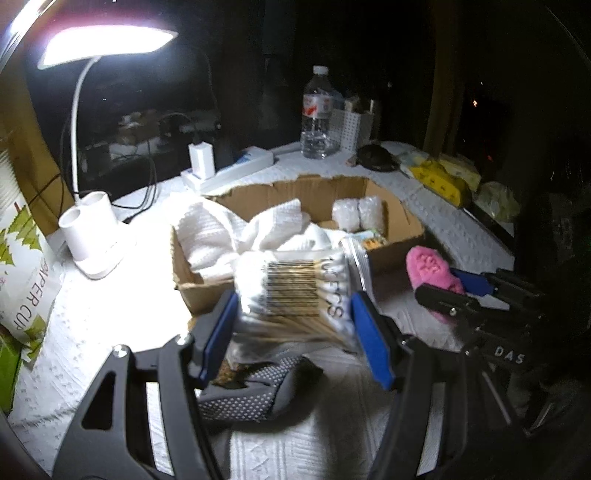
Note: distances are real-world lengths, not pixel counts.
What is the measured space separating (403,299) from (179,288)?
0.23 meters

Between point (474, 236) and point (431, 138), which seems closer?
point (474, 236)

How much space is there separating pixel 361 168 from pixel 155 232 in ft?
1.45

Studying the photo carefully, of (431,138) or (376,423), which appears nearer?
(376,423)

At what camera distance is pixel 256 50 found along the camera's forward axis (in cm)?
38.5

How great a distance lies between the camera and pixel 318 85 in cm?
40.6

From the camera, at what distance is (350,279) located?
131 mm

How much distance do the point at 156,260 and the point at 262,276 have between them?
0.20 m

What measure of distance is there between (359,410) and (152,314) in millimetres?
221

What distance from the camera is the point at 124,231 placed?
26.9cm

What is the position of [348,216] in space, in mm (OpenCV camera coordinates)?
(70, -28, 281)

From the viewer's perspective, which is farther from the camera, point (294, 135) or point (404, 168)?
point (294, 135)

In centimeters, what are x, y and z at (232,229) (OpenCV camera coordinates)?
(-6.0, -0.8, 21.8)

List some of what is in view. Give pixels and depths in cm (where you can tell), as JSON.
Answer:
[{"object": "power strip", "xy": [229, 170], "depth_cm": 39.5}, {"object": "white basket", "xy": [351, 126], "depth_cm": 51.5}, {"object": "grey dotted sock", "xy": [251, 399], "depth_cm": 12.7}, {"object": "water bottle", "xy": [318, 115]}, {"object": "lit white desk lamp", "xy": [96, 244]}, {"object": "cardboard box", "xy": [395, 229], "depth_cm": 27.6}]

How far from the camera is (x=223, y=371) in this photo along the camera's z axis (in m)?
0.14

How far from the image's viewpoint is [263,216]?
0.24 metres

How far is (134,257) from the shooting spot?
24.8 centimetres

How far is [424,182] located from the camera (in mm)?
447
